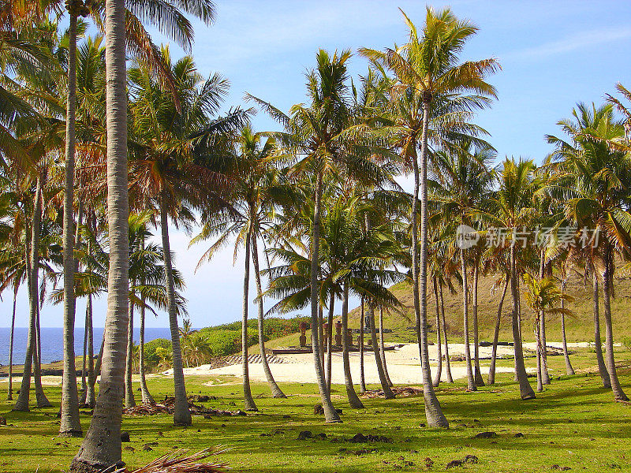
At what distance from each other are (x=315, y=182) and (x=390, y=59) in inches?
240

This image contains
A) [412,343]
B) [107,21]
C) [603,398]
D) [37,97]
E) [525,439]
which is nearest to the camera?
[107,21]

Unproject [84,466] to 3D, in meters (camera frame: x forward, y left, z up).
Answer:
(9.28, 3.94, -3.92)

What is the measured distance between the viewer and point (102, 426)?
9.55 m

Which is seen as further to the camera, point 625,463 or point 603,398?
point 603,398

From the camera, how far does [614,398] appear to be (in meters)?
21.4

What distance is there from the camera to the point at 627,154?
20.5m

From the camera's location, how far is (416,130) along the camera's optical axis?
75.4ft

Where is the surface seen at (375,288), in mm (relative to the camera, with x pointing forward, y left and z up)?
(21859, -2420, -2072)

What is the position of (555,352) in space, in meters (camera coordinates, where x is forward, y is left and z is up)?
(53.41, -23.54, -11.40)

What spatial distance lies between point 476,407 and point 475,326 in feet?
21.3

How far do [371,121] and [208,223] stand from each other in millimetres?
9880

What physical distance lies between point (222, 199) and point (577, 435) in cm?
1412

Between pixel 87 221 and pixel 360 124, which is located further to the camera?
pixel 87 221

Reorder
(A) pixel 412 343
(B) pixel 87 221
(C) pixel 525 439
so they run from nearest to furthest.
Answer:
(C) pixel 525 439
(B) pixel 87 221
(A) pixel 412 343

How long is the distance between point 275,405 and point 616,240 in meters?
15.9

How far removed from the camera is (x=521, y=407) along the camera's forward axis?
21.2m

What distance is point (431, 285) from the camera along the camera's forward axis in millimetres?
35969

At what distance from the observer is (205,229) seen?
1092 inches

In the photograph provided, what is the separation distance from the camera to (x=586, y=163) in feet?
72.3

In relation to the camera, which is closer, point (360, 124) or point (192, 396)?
point (360, 124)

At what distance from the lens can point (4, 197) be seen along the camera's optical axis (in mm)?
22578

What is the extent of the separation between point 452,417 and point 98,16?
17.8 m
